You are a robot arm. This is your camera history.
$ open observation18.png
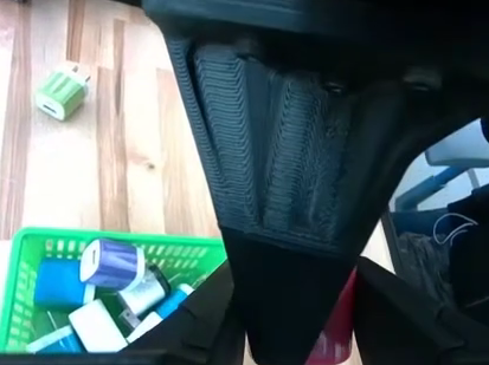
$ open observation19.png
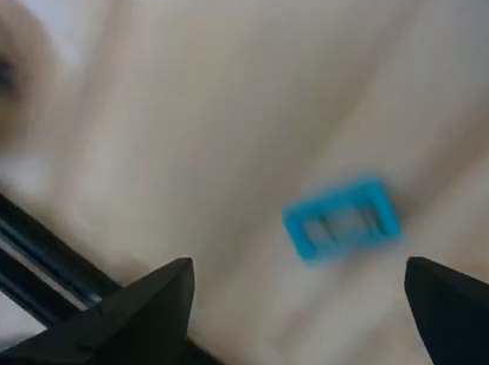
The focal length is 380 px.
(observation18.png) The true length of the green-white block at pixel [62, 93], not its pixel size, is 46 millimeters.
